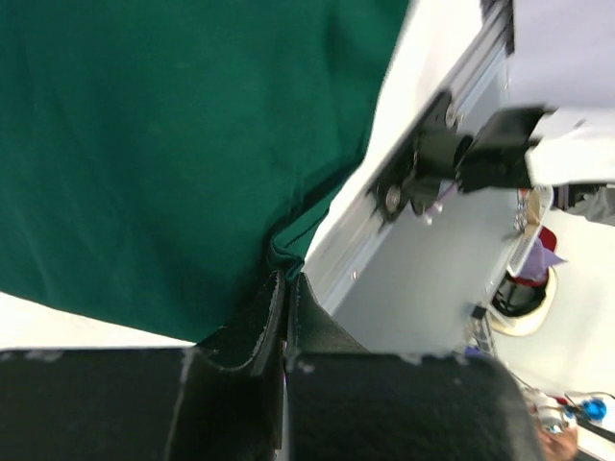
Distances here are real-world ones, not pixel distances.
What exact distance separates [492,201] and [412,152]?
0.360 metres

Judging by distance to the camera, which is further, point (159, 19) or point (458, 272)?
point (458, 272)

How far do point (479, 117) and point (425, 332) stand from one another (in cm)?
37.1

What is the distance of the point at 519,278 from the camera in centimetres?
131.5

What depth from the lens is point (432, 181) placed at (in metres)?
0.477

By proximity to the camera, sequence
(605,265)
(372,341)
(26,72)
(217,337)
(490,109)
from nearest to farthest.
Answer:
(217,337), (26,72), (372,341), (490,109), (605,265)

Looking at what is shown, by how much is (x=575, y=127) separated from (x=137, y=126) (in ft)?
1.228

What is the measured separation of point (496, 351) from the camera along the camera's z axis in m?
0.909

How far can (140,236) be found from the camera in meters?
0.229

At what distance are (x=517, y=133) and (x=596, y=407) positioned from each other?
2.311 ft

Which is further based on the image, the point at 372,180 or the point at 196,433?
the point at 372,180

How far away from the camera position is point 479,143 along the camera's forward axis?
405mm

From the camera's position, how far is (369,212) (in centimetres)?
45.1

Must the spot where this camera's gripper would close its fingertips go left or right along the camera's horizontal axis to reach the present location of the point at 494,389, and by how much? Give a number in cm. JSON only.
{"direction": "right", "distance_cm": 2.1}

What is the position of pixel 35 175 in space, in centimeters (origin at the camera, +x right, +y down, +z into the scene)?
(-14.6, -3.2, 20.1)

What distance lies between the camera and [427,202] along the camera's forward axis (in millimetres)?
514

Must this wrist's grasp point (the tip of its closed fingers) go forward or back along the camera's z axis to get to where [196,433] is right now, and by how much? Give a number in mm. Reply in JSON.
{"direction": "back", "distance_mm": 113}

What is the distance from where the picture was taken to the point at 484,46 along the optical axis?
565mm

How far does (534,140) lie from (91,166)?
0.382 meters

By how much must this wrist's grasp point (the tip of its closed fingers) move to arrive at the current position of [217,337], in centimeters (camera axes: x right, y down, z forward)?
(-1.4, 0.6, -6.6)

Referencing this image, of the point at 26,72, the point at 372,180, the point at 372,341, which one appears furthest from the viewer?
the point at 372,341

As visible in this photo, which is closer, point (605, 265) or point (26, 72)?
point (26, 72)

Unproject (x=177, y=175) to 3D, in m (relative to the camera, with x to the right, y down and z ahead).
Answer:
(-0.078, -0.036, 0.228)

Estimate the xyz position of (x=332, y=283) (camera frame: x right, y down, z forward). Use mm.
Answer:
(30, 55, 429)

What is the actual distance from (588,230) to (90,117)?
64.00 inches

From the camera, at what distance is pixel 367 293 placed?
1.606 feet

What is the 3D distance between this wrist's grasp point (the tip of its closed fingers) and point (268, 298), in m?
0.039
